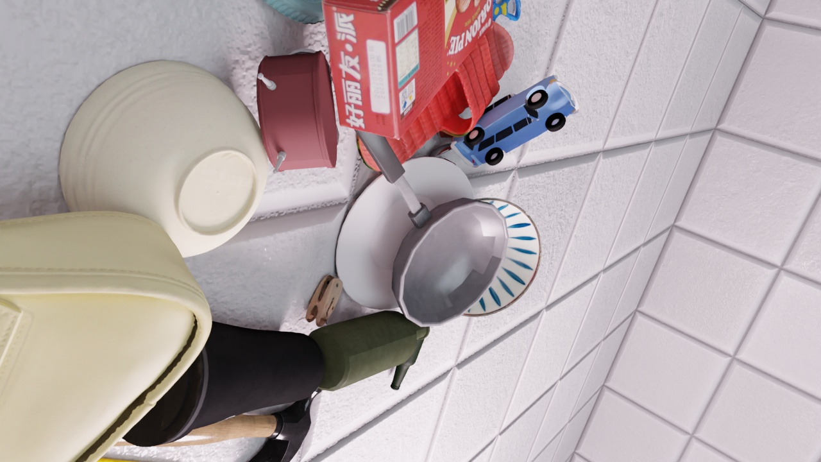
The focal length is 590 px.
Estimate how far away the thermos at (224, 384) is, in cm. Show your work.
Edges: (123, 438), (323, 373)
Physical span parallel to the image plane ≈ 19.4 cm
Span in pixels = √((323 - 123)² + (438 - 373)²) = 210 px
Depth = focal length × physical span / span in pixels = 590 × 19.4 / 210 = 54.5 cm
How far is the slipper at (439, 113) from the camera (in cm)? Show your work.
Edges: (367, 166), (513, 43)
Physical span parallel to the image plane ≈ 21.4 cm
Span in pixels = √((513 - 367)² + (166 - 43)²) = 191 px
Depth = focal length × physical span / span in pixels = 590 × 21.4 / 191 = 66.1 cm
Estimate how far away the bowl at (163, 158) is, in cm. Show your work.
Edges: (59, 161), (268, 162)
Physical span parallel to the image plane ≈ 15.3 cm
Span in pixels = √((268 - 59)² + (162 - 161)²) = 209 px
Depth = focal length × physical span / span in pixels = 590 × 15.3 / 209 = 43.2 cm
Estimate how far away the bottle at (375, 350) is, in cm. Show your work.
Edges: (323, 359), (428, 332)
Physical span parallel to the image plane ≈ 13.4 cm
Span in pixels = √((428 - 323)² + (359 - 332)²) = 108 px
Depth = focal length × physical span / span in pixels = 590 × 13.4 / 108 = 73.2 cm
